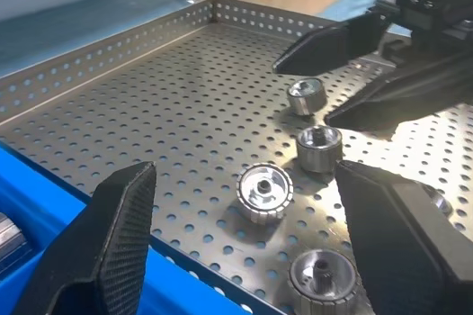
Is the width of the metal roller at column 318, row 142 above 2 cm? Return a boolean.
True
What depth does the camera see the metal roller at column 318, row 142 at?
Approx. 11.0 in
